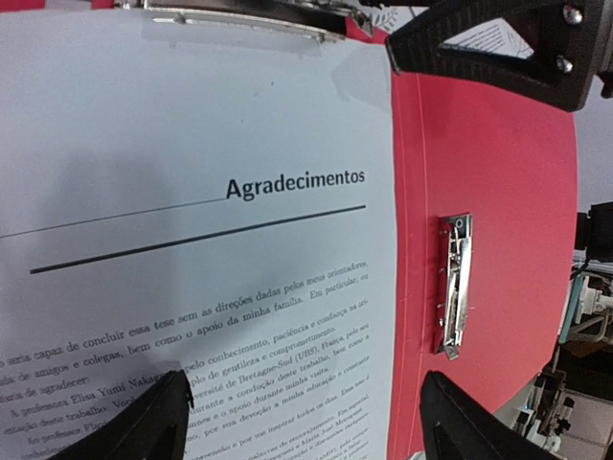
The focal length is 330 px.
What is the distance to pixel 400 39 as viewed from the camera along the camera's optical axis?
0.089 m

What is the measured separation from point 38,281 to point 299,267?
9.2 cm

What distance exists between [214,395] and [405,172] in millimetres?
135

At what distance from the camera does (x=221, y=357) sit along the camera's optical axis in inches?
4.28

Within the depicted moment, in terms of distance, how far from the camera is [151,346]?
9.4cm

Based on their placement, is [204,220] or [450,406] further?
[204,220]

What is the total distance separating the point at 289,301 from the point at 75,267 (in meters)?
0.078

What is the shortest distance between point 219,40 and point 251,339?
0.108m

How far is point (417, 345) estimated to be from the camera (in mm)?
187

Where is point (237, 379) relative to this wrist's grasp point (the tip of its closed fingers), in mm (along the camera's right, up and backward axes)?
(-25, -6, -19)

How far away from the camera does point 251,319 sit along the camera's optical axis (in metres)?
0.115

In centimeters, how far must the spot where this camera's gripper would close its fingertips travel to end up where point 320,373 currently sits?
4.7

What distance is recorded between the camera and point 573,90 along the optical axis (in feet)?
0.276

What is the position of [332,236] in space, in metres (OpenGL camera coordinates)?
(0.012, -0.004, -0.134)

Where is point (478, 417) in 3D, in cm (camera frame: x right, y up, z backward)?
(4.3, -4.7, -6.3)

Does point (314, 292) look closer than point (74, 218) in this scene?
No

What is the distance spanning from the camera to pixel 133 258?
0.089 meters

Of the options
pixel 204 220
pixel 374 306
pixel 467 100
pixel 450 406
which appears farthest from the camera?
pixel 467 100

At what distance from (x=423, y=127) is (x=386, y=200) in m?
0.051

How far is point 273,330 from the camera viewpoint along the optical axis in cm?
12.1

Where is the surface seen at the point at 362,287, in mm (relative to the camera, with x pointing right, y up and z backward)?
(27, -28, -148)

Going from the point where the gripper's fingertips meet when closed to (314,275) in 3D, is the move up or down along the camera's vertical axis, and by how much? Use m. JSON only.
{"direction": "up", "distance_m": 0.032}

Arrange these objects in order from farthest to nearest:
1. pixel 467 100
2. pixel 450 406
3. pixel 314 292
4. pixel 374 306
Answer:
pixel 467 100 → pixel 374 306 → pixel 314 292 → pixel 450 406

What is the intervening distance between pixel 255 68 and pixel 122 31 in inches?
1.90

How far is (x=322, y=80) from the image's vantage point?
0.123 meters

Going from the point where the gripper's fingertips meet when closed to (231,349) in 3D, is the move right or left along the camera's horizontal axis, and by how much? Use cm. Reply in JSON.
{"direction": "left", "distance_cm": 2.6}
